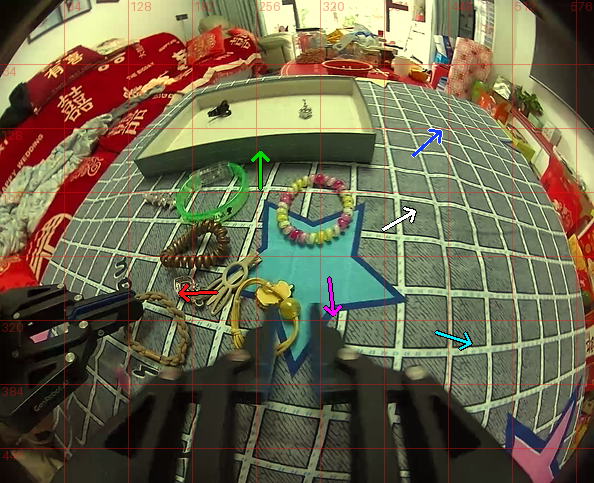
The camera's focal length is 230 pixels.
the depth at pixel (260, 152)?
~21.4 centimetres
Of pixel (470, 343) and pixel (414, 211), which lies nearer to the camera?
pixel (470, 343)
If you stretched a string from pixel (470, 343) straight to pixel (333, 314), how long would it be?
~10.5 centimetres
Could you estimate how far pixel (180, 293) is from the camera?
~15.8 centimetres
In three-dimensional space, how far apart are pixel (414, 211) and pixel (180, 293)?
~20.2 centimetres
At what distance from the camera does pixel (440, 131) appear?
~23.9 centimetres
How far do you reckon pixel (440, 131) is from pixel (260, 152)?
~25.5 centimetres
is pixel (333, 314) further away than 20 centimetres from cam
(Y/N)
N
